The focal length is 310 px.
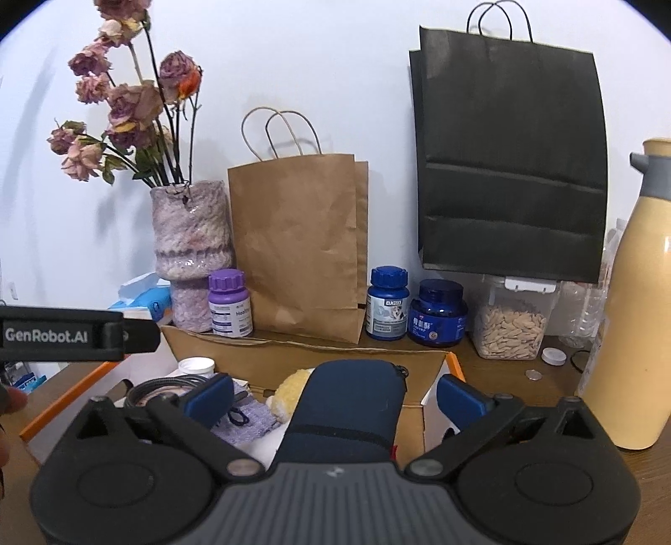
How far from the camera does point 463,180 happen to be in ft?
1.05

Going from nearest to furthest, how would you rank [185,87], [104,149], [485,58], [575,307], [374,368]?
[374,368] < [185,87] < [485,58] < [104,149] < [575,307]

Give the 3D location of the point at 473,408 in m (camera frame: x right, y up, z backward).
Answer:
(0.047, -0.036, -0.096)

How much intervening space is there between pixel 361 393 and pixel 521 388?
310 mm

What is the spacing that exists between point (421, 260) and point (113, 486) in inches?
14.49

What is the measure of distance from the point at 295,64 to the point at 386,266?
37.1cm

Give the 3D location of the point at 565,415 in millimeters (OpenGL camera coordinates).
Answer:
(67, -33, -69)

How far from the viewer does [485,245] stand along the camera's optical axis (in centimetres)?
33.5

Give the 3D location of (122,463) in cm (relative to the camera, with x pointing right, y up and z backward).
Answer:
(-4.5, -3.4, -4.7)

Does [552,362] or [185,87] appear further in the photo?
[552,362]

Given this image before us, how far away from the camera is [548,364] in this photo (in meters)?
0.37

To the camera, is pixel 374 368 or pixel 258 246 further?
pixel 258 246

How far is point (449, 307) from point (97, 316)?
40.9 centimetres

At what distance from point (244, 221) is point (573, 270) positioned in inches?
18.59

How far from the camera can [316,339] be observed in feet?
1.50

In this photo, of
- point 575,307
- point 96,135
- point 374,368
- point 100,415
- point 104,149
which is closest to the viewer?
point 100,415

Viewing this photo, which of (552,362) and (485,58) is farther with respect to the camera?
(552,362)

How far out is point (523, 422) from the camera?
0.242ft

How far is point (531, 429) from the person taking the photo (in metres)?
0.07

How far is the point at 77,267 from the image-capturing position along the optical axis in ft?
2.16

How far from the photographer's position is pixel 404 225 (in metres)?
0.46

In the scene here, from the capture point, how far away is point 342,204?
1.331 ft

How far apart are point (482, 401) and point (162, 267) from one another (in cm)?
47.1
